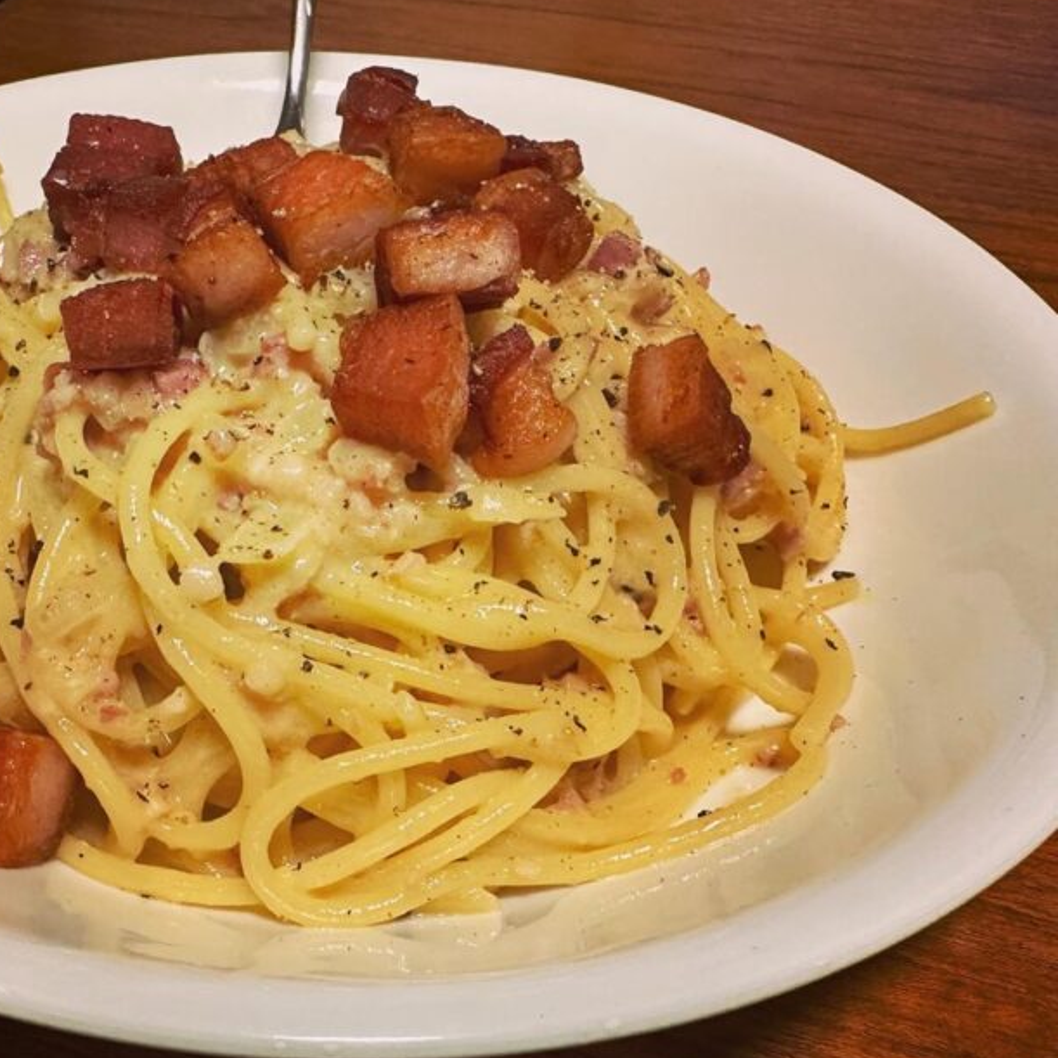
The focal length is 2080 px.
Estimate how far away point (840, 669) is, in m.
0.294
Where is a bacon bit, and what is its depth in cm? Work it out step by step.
Pixel: (406, 378)
Opposite edges: (397, 451), (418, 300)
Size in pixels = √((418 − 397)² + (451 − 300)²) = 152 px
Real size ≈ 2.0 cm
Distance from the camera = focal length × real size ÷ size in pixels = 2080 × 2.0 ÷ 152 = 27.4 cm
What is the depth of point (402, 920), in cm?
26.6
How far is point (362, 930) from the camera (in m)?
0.261
